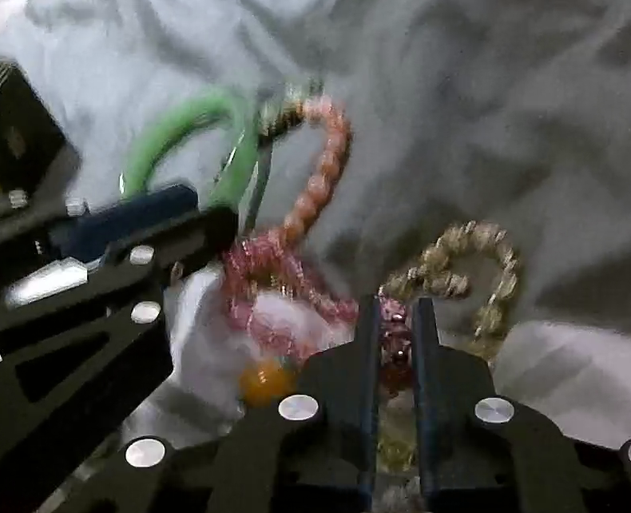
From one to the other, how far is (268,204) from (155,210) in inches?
1.64

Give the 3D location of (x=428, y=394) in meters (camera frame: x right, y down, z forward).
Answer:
(0.020, 0.026, 0.089)

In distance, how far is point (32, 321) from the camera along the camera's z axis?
4.19 inches

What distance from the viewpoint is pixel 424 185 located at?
5.93 inches

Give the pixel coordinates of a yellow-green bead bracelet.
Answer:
[479, 271]

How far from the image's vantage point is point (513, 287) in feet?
0.416

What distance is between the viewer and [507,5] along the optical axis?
0.163 metres

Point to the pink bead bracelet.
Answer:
(271, 275)

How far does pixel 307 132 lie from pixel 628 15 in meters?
0.127

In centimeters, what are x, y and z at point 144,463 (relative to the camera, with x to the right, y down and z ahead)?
(-2.9, 3.5, 7.4)

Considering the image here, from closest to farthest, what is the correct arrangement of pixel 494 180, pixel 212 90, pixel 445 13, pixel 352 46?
pixel 494 180 < pixel 445 13 < pixel 352 46 < pixel 212 90

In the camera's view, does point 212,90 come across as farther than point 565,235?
Yes

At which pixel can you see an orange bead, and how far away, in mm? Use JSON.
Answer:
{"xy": [265, 383], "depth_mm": 142}

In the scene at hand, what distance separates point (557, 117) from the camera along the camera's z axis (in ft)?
0.446

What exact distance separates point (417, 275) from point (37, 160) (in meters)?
0.212

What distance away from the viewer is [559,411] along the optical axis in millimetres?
98

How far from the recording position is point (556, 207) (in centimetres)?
12.7

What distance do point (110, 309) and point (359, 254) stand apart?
0.248ft

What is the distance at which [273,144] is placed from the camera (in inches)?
7.60

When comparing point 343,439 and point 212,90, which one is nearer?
point 343,439
